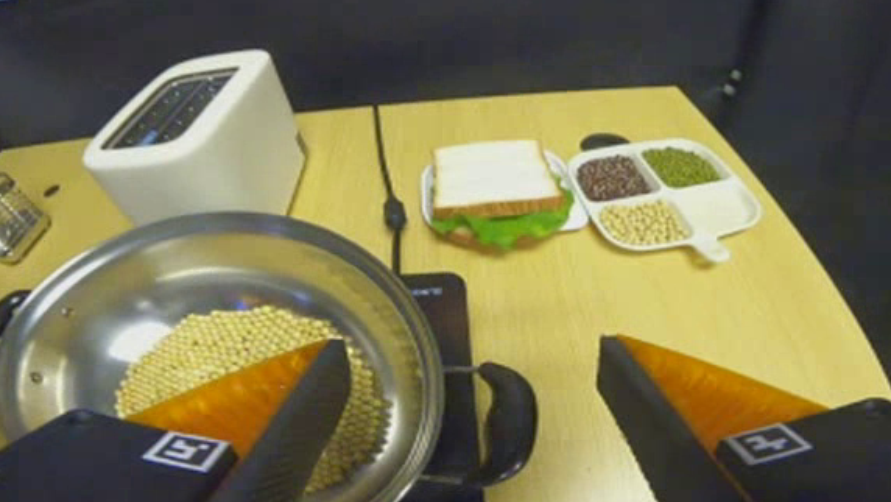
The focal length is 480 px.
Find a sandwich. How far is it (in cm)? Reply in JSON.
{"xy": [499, 194], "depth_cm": 33.2}
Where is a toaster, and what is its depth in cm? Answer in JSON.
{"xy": [193, 150], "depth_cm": 27.4}
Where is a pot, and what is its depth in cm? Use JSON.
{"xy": [200, 264], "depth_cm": 25.3}
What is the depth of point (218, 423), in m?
0.09
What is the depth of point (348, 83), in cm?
67.8
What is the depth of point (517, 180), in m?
0.34
